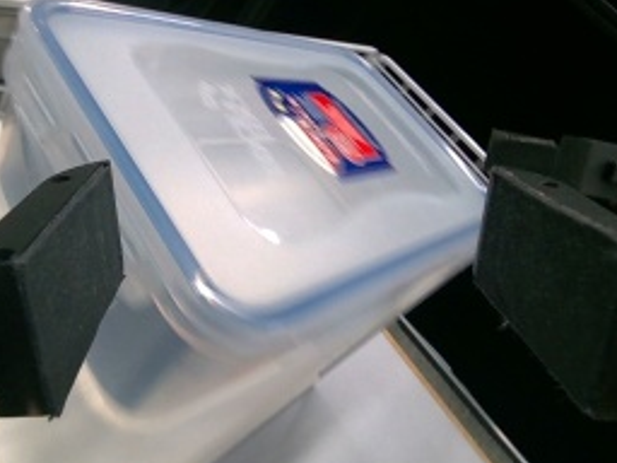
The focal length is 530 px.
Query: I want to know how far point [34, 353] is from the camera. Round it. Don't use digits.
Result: Seven centimetres.
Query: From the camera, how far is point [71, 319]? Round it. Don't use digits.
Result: Nine centimetres.
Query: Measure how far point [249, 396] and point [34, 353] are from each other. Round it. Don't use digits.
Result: Thirty-six centimetres.
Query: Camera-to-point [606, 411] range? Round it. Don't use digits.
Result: Nine centimetres.
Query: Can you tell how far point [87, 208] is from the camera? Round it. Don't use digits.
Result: Ten centimetres.
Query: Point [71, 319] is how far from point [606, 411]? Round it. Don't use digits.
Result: Nine centimetres.
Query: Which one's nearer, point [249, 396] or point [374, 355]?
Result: Point [249, 396].
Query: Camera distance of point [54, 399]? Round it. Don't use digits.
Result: Eight centimetres.
